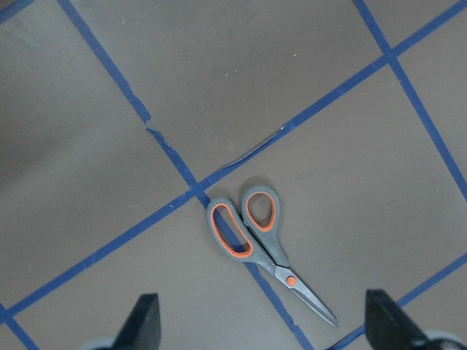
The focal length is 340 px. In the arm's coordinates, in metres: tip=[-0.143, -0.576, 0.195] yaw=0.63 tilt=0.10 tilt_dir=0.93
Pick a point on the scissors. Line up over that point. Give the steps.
Scissors: pixel (263, 251)
Spot straight below the gripper: (230, 219)
Offset right in the picture ≈ 0.033 m
Offset up in the picture ≈ -0.034 m
Picture right, in the arm's axes = (cos(yaw), sin(yaw)) = (cos(0.63), sin(0.63)) = (0.808, 0.589)
Picture up, in the arm's axes = (-sin(yaw), cos(yaw)) = (-0.589, 0.808)
Move = offset right × picture right + offset up × picture up = 0.033 × (0.808, 0.589) + (-0.034) × (-0.589, 0.808) = (0.047, -0.008) m
New position = tip + move = (-0.143, -0.576) + (0.047, -0.008) = (-0.096, -0.584) m
Length of the move = √(0.047² + (-0.008)²) = 0.048 m
Lined up to begin with (within 0.02 m)? 0.048 ≥ 0.02, so no
